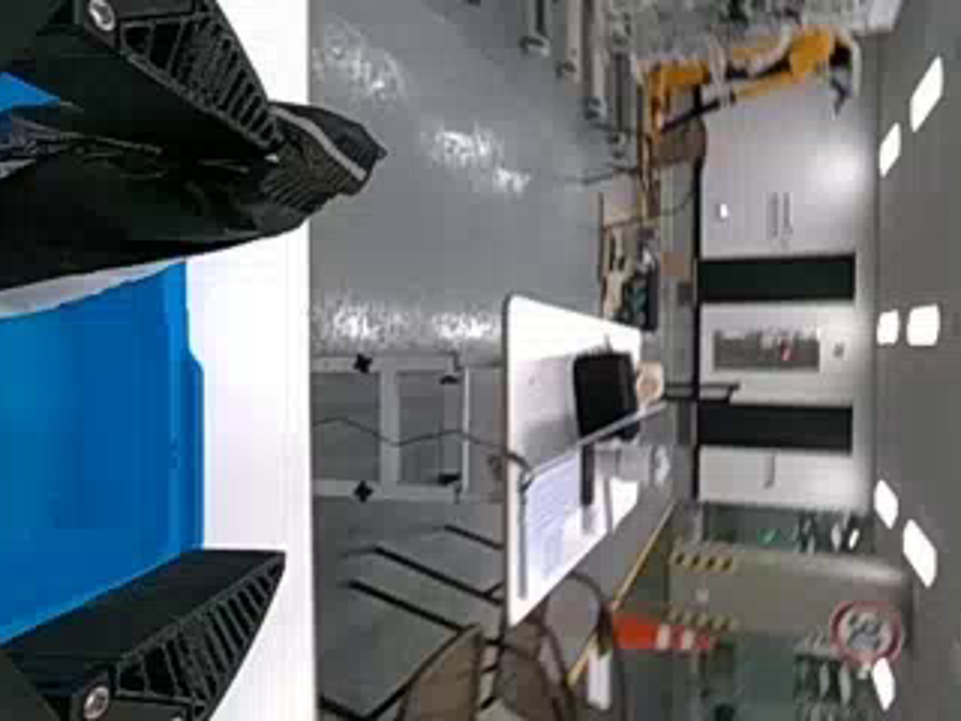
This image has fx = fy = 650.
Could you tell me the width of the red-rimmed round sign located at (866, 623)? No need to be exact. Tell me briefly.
0.4 metres, roughly.

